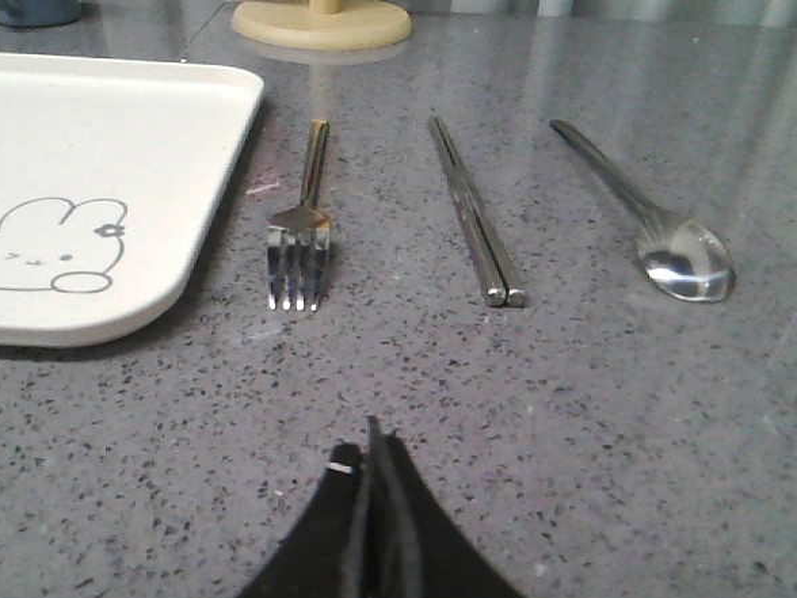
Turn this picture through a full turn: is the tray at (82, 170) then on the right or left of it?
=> left
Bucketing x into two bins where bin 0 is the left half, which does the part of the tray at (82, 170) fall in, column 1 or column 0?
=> column 0
